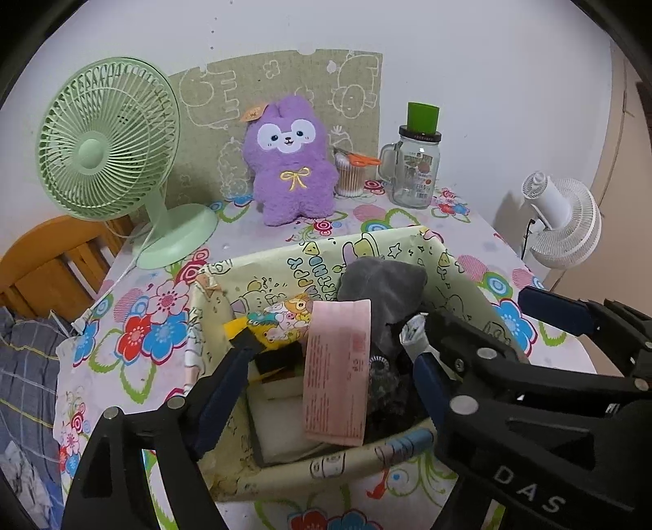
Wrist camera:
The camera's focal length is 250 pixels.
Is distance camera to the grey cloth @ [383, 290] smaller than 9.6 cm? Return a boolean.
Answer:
false
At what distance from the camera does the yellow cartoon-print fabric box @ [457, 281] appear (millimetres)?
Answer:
It's about 171 mm away.
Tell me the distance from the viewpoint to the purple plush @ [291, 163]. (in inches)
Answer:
13.3 in, roughly.
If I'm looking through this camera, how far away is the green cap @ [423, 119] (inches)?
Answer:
Approximately 12.1 in.
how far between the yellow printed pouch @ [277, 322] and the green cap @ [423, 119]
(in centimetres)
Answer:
The distance is about 36.5 cm.
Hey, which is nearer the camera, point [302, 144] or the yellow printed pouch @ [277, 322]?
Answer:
The yellow printed pouch @ [277, 322] is closer.
